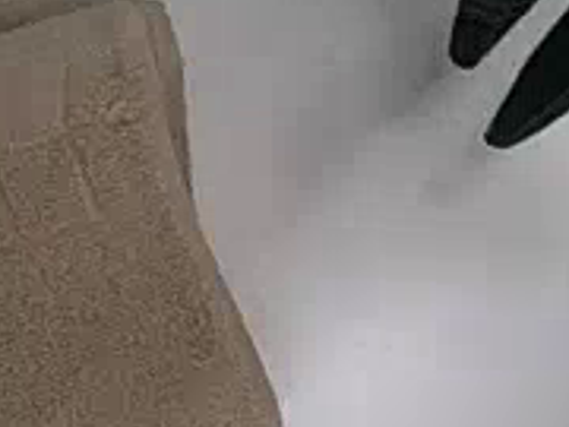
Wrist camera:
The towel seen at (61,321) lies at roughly 23cm from the camera.
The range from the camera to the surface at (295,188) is 33cm.
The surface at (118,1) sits 23cm from the camera.
